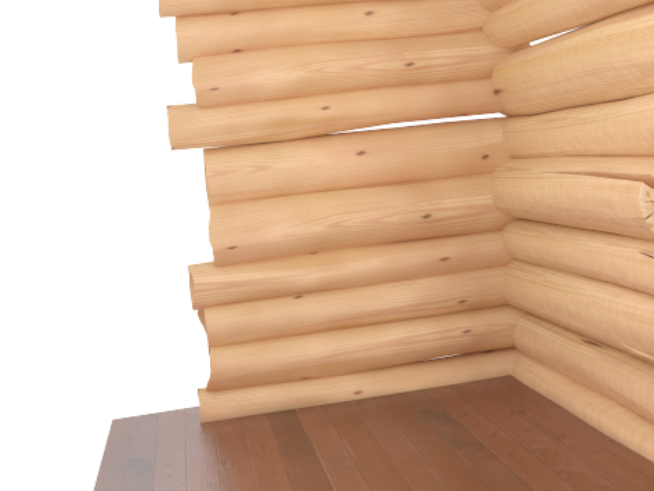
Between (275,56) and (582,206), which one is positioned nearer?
(582,206)

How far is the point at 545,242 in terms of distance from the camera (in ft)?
26.9

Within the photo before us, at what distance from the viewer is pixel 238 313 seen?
30.1 feet

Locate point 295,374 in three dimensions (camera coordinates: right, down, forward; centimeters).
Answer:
(-22, 94, 923)

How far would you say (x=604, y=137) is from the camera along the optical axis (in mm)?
7027

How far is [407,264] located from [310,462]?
212cm

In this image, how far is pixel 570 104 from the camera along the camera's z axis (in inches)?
307

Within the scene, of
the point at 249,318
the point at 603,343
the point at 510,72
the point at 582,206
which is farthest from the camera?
the point at 249,318

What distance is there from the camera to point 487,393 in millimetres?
8847

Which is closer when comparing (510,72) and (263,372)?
(510,72)

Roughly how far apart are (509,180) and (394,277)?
121 cm

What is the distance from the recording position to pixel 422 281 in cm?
933

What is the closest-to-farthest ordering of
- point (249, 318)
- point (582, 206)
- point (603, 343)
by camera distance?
point (582, 206) < point (603, 343) < point (249, 318)

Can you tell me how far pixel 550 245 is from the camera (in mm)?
8076

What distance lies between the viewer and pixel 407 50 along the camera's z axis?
911 cm

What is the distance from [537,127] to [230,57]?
2319 millimetres

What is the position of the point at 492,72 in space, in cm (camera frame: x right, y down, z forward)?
(125, -131, 921)

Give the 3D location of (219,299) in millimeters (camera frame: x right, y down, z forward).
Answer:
(-774, 384, 9162)

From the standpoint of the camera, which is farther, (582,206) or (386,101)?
(386,101)

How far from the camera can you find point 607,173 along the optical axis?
6811 mm

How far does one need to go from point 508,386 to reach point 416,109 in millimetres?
2167

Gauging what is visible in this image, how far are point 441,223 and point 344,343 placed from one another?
3.75ft

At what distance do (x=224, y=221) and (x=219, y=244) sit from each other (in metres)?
0.17
